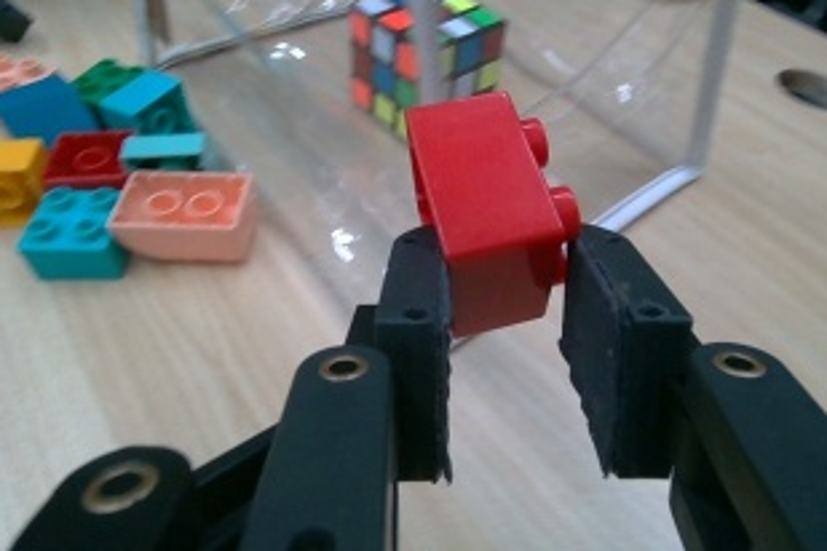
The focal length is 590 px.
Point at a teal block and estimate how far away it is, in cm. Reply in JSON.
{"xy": [68, 247], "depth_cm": 21.6}
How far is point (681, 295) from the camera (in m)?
0.253
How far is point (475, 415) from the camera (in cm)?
20.6
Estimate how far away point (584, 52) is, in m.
0.385
